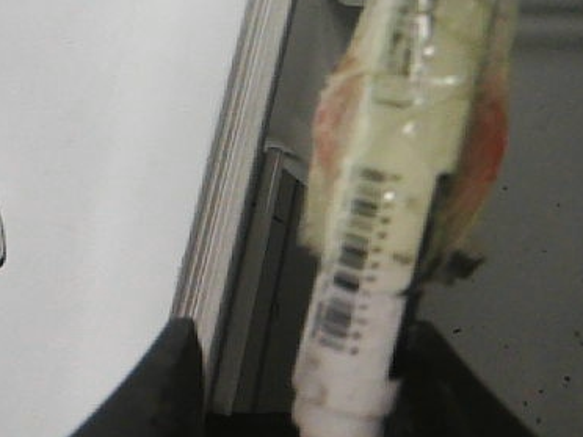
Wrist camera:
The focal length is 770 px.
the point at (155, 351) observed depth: 10 centimeters
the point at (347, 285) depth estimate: 10 centimeters
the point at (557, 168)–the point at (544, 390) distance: 30 centimeters
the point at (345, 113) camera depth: 11 centimeters
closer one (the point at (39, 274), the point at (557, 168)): the point at (39, 274)
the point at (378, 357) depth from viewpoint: 11 centimeters
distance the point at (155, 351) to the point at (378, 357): 3 centimeters
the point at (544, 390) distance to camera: 101 centimeters
